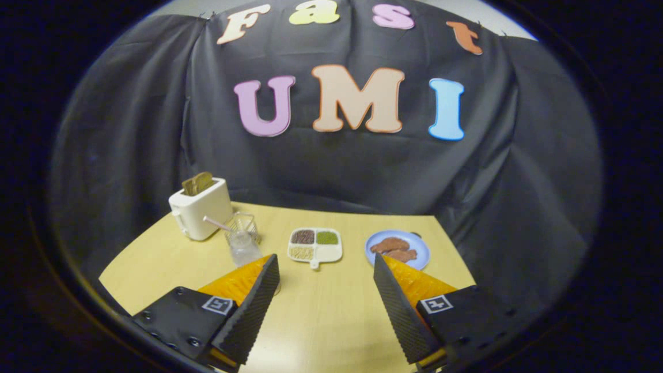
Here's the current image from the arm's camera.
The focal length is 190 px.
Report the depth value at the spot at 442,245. approx. 51.0 cm
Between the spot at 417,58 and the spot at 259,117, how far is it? approx. 72.8 cm
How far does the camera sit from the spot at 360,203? approx. 83.1 cm
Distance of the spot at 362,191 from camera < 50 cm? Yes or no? no
